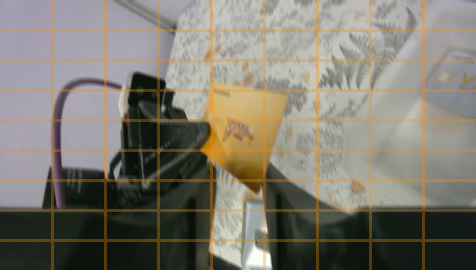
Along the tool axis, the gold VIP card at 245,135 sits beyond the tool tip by 0.5 in.
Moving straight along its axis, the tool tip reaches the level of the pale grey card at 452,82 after 4.6 in.
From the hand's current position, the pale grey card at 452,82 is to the right.
